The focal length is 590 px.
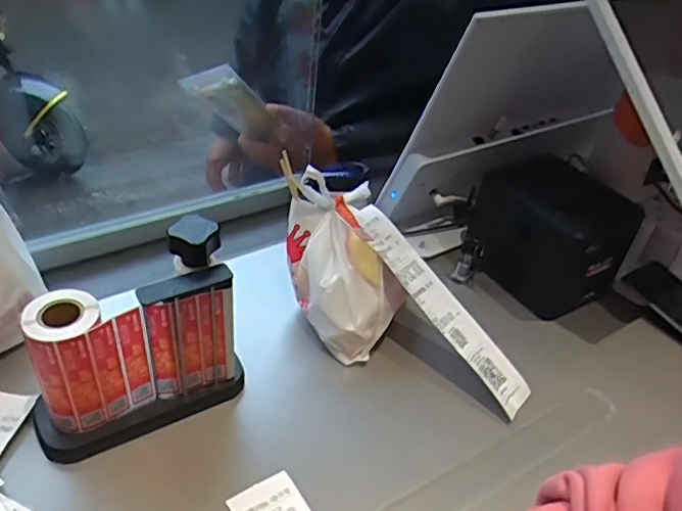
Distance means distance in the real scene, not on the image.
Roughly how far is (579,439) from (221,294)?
0.371m

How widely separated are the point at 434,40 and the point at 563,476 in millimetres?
726

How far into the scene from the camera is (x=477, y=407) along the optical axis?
0.591m

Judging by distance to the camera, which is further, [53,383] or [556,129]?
[556,129]

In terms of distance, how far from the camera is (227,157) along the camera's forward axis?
1.226m

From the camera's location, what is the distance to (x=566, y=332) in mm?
685

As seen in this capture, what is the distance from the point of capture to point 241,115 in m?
0.885

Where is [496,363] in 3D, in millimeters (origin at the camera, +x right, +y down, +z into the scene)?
(159, 110, 607)

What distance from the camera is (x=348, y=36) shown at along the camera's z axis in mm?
931

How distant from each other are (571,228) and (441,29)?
0.397m

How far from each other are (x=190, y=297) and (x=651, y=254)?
61.9 centimetres

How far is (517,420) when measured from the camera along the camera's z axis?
581 mm

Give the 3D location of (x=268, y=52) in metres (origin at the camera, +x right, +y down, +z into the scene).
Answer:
(-0.133, -0.370, 1.087)

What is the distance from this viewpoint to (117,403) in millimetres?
508

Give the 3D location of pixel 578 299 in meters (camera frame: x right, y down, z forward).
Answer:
(0.285, 0.053, 0.715)

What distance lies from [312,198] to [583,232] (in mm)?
282

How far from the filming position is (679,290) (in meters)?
0.736

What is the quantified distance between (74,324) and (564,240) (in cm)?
48.3

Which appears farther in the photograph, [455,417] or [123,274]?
[123,274]

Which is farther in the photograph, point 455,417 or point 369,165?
point 369,165

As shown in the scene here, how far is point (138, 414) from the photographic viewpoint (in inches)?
20.58

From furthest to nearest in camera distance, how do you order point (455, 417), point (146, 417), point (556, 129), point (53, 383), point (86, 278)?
point (556, 129), point (86, 278), point (455, 417), point (146, 417), point (53, 383)

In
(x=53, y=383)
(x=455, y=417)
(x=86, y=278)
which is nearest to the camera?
(x=53, y=383)
